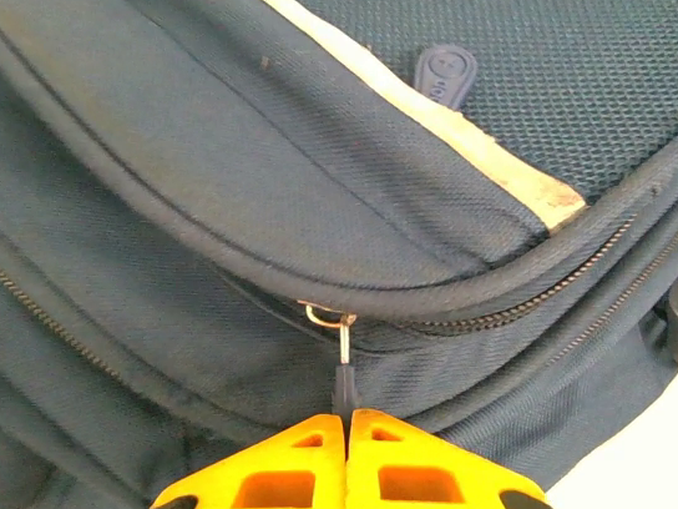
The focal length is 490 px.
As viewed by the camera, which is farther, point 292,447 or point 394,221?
point 394,221

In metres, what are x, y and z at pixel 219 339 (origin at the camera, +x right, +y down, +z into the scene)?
(-0.038, 0.027, 0.156)

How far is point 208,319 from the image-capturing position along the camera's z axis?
6.18 inches

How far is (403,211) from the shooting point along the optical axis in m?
0.135

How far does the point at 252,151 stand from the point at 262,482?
0.306ft

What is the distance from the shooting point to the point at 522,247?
0.129 metres

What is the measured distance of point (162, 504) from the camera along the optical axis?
0.202 feet

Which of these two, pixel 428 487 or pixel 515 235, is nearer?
pixel 428 487

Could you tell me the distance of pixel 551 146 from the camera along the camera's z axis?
0.146 m

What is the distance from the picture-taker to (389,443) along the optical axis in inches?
3.03

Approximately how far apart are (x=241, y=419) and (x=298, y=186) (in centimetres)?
7.9

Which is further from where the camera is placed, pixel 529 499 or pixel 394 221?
pixel 394 221

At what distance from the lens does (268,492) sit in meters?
0.072

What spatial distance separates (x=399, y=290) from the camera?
0.125 m

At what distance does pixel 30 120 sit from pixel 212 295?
8.1 centimetres

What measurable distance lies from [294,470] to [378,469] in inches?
0.48

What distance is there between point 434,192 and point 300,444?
78mm

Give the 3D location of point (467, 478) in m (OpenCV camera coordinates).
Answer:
(0.018, 0.031, 0.066)

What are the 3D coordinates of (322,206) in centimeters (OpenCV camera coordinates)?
(-0.5, -1.3, 13.6)

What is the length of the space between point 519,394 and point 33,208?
0.577ft

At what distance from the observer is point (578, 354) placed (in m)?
0.178
